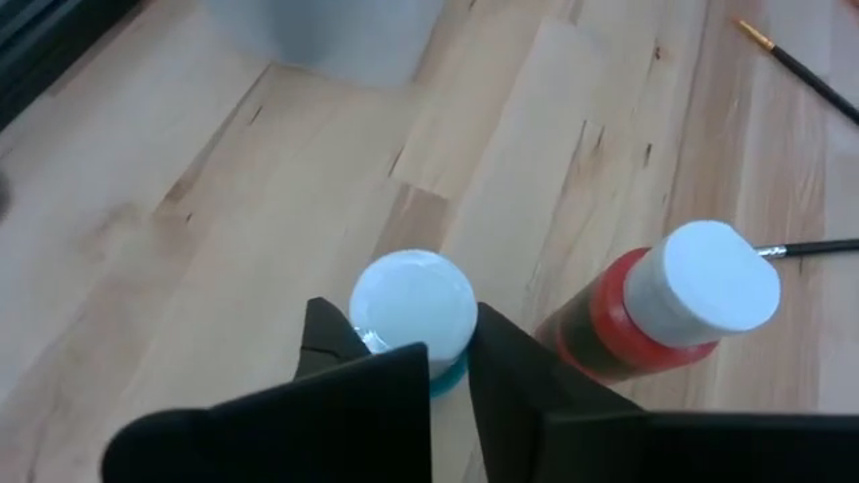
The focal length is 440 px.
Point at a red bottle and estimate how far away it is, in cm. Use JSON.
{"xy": [687, 293], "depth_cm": 9.5}
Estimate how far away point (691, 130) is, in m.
0.239
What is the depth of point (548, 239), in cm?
20.7
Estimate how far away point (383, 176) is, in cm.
21.6
